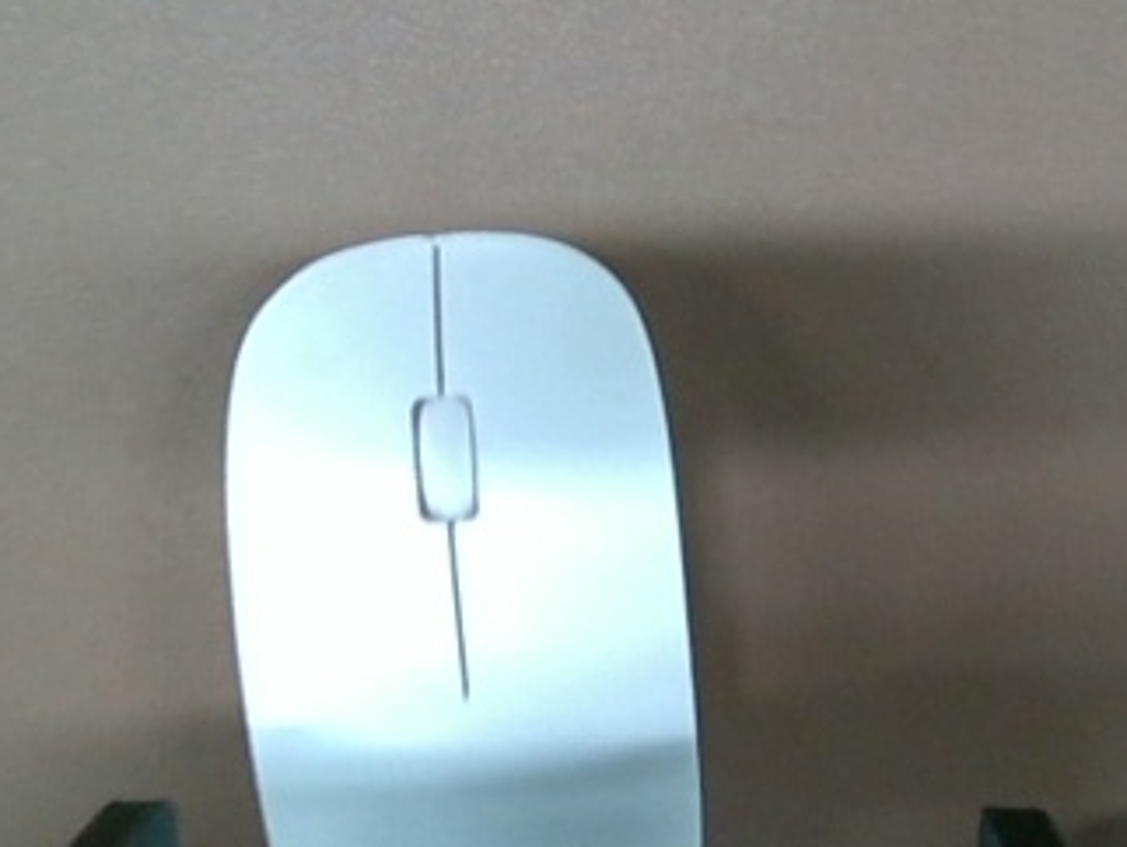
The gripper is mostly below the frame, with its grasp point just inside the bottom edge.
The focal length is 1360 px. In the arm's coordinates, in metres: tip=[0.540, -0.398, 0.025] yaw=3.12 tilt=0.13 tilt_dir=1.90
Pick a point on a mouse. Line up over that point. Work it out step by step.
Mouse: pixel (463, 614)
Spot straight below the gripper: (582, 767)
Offset right in the image ≈ -0.014 m
Offset up in the image ≈ 0.023 m
Image right, in the arm's axes = (cos(yaw), sin(yaw)) = (cos(3.12), sin(3.12)) = (-1.000, 0.022)
Image up, in the arm's axes = (-sin(yaw), cos(yaw)) = (-0.022, -1.000)
Move = offset right × image right + offset up × image up = -0.014 × (-1.000, 0.022) + 0.023 × (-0.022, -1.000) = (0.013, -0.023) m
Goal = tip + move = (0.540, -0.398) + (0.013, -0.023) = (0.553, -0.421) m
Distance to move = √(0.013² + (-0.023)²) = 0.026 m
Lined up already (within 0.02 m)? 0.026 ≥ 0.02, so no
